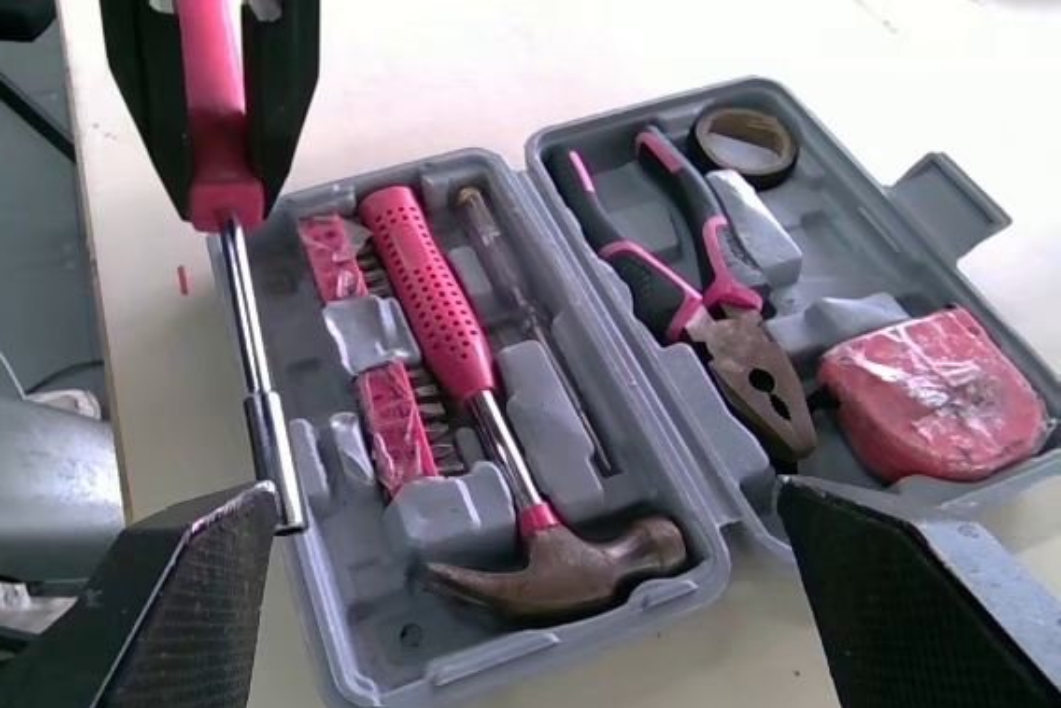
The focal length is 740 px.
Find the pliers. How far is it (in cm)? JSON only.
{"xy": [751, 370], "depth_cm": 24.0}
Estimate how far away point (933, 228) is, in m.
0.259
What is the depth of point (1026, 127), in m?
0.312
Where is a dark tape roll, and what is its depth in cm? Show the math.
Location: (738, 124)
Edges: (694, 127), (794, 162)
Apparent size = √((794 - 694)² + (162 - 127)²) = 106 px
Physical size ≈ 4.3 cm
Distance from the camera = focal length × physical size / apparent size = 740 × 4.3 / 106 = 30.0 cm
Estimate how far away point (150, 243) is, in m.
0.307
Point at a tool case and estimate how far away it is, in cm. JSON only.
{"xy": [398, 651], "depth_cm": 20.6}
